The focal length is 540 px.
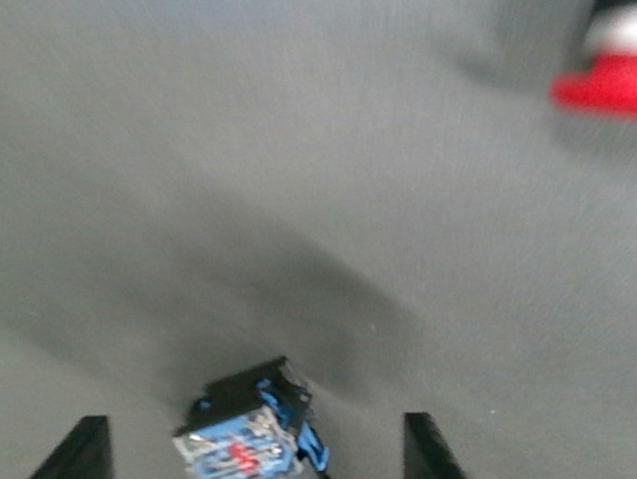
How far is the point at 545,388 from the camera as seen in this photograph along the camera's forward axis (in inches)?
6.54

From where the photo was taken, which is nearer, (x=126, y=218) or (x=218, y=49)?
(x=218, y=49)

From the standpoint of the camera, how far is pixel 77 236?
171mm

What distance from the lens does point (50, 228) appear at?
0.564ft

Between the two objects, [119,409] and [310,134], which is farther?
[119,409]

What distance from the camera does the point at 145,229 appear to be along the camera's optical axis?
16.7 cm

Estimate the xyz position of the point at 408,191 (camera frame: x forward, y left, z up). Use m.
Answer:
(0.152, -0.025, 0.014)

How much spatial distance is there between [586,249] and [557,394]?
0.047 metres

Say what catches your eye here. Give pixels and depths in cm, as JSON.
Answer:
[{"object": "red-capped button", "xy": [250, 447], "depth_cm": 15.2}]

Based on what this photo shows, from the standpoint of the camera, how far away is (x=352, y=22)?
0.460 ft

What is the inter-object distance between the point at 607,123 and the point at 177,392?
0.513ft

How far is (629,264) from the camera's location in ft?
0.494

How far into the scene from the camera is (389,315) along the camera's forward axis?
16.5 centimetres

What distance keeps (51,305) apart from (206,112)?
0.090 meters

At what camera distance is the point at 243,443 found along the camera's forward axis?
5.98 inches

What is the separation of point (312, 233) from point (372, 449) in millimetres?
79

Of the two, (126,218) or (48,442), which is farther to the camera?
(48,442)

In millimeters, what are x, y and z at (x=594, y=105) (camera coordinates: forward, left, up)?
(113, -57, 28)
